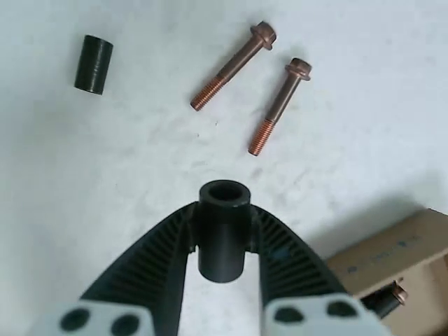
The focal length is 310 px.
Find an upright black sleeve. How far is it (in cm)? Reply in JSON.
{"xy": [224, 234], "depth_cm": 11.9}
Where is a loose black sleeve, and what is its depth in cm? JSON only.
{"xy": [92, 64], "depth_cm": 19.6}
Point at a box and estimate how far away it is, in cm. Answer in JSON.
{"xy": [392, 266], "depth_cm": 24.0}
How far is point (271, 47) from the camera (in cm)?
21.4
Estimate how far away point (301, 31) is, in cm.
22.6
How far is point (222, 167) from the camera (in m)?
0.240
